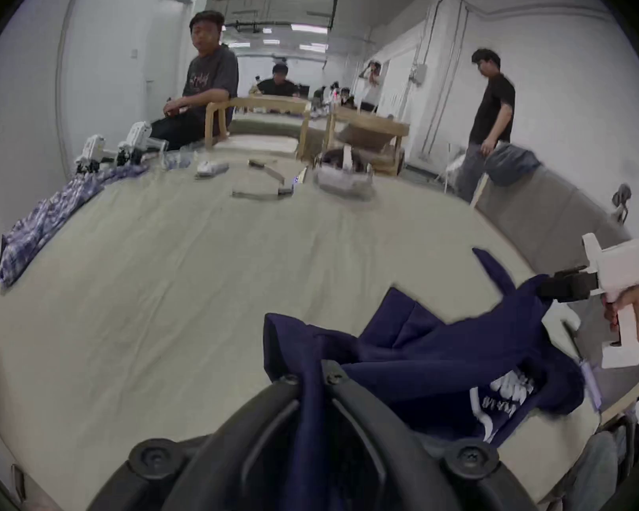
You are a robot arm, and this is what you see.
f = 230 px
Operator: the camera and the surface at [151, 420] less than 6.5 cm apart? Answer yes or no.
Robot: No.
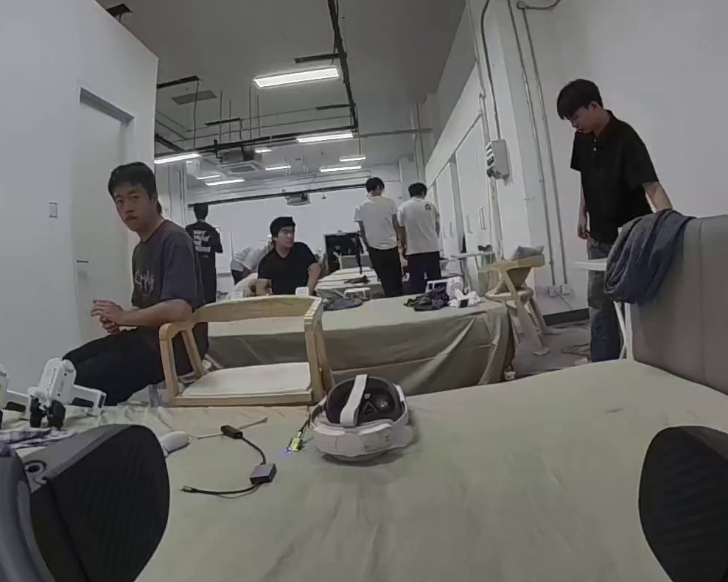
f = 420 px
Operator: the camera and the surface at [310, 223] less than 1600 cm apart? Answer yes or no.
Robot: Yes.
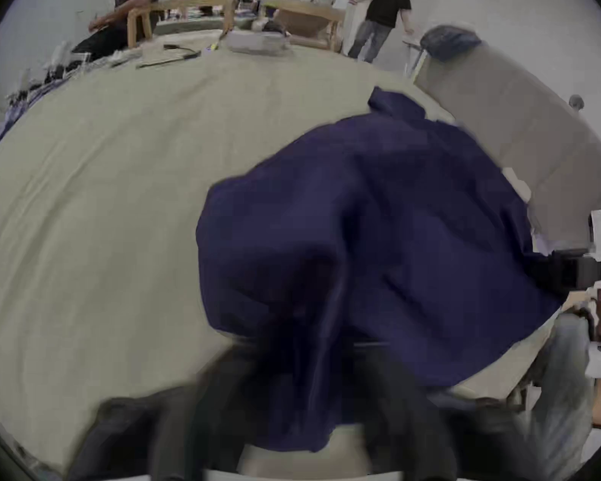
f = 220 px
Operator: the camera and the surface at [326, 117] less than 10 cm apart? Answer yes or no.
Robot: No.
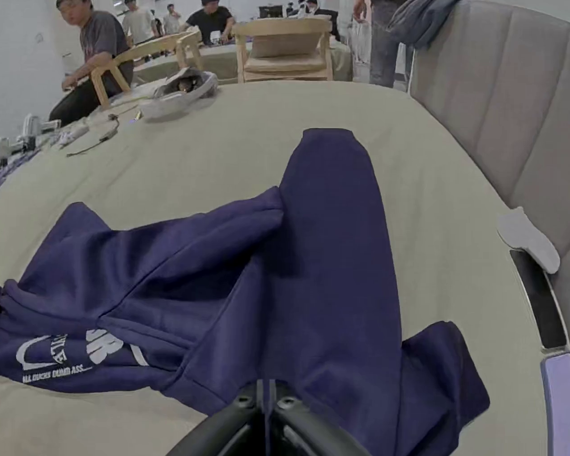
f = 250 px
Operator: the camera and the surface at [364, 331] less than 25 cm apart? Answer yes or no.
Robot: Yes.
